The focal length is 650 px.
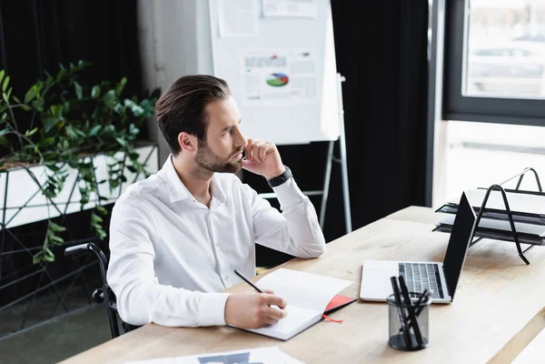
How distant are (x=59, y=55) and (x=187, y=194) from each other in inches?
85.8

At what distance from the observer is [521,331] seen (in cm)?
145

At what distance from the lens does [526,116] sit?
3.37 metres

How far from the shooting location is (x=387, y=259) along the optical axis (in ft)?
6.40

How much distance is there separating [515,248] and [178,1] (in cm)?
241

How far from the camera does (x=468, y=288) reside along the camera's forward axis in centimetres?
170

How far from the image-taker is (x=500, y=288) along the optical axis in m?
1.71

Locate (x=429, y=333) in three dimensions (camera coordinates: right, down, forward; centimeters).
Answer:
(34, 33, 143)

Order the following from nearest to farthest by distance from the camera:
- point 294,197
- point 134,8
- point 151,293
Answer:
point 151,293, point 294,197, point 134,8

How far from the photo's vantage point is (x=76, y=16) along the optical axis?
12.3ft

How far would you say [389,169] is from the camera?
3.77 meters

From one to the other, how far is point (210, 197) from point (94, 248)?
0.39 m

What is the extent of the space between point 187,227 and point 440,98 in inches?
84.9

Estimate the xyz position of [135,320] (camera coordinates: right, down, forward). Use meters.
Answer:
(-0.34, 0.34, 1.61)

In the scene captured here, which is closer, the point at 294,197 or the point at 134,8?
the point at 294,197

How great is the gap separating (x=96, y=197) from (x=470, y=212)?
91.8 inches

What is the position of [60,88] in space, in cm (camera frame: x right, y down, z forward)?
(-121, -53, 371)

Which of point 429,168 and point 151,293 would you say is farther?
point 429,168

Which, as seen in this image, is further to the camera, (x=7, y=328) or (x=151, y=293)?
(x=7, y=328)

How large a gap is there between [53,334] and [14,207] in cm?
68

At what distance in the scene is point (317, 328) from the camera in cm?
147

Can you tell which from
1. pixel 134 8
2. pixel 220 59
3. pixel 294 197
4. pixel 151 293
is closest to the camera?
pixel 151 293

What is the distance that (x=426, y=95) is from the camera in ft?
11.7
